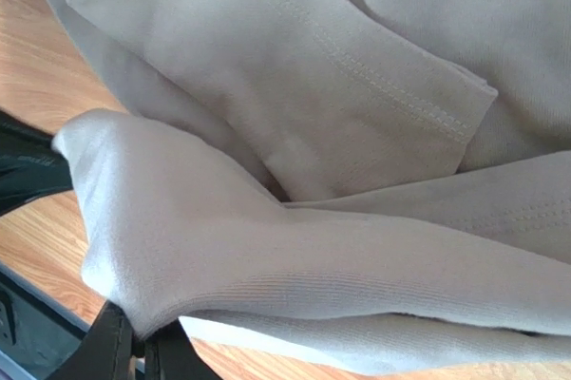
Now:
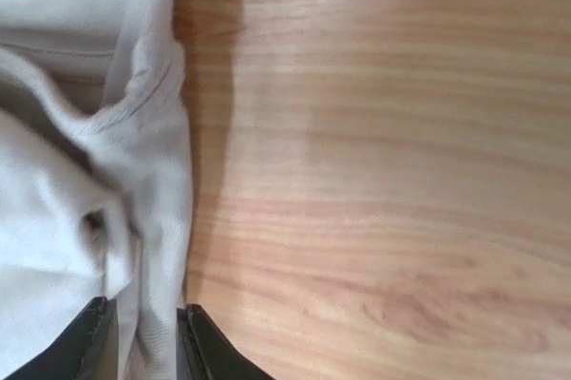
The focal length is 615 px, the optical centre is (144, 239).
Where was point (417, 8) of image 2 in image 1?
out of view
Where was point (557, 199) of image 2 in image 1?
out of view
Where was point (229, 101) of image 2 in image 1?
out of view
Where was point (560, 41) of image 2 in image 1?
out of view
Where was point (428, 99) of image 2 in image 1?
out of view
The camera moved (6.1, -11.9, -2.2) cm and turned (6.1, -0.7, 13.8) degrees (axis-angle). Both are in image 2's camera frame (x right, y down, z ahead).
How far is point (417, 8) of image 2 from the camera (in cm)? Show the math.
In image 1: out of view, so can't triangulate
Estimated depth ≈ 12.3 cm
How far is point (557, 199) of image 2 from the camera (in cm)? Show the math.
In image 1: out of view, so can't triangulate
Estimated depth ≈ 13.2 cm
